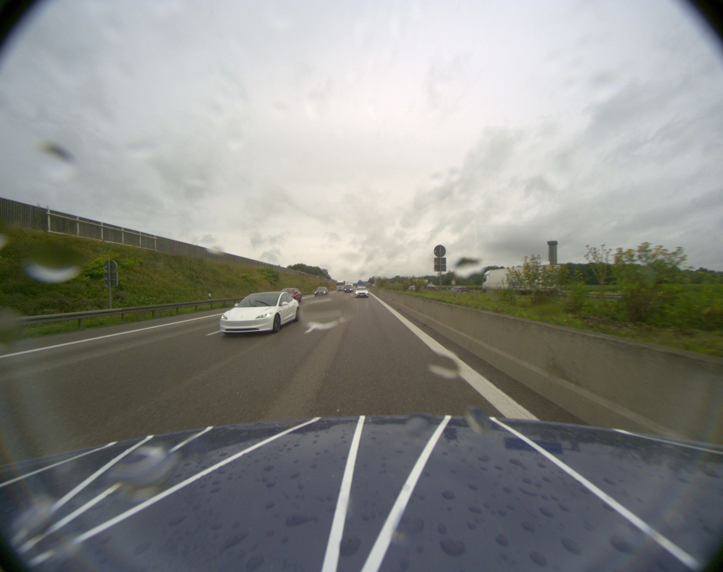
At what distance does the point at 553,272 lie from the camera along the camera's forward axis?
5766mm

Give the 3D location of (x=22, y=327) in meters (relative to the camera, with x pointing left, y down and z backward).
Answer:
(12.83, 1.44, -9.56)

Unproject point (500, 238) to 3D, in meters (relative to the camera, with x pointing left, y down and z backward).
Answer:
(-17.81, -6.43, -32.83)

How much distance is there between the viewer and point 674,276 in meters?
3.50

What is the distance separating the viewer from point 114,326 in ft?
42.2

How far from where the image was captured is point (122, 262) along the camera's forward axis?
69.8 ft

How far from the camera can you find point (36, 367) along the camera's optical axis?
5975 mm

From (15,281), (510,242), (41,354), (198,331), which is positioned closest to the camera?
(41,354)

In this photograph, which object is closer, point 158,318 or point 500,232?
point 158,318

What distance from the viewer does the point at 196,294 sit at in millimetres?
26420

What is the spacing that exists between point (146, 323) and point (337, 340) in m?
12.3

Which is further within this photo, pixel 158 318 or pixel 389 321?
pixel 158 318

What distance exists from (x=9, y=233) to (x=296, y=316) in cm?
2143

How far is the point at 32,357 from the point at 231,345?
204 inches

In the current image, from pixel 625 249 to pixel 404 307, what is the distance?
36.9 feet

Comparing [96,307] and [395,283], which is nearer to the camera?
[96,307]

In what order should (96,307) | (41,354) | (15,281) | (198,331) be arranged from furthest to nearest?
(96,307) → (15,281) → (198,331) → (41,354)

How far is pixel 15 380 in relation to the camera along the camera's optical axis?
5.11 meters

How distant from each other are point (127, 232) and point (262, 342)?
29.7m

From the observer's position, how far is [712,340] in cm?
309

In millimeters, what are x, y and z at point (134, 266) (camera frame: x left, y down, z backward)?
(19707, -1901, -21929)

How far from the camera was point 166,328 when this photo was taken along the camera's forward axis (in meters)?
11.8

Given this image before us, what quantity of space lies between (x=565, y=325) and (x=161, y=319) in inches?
772
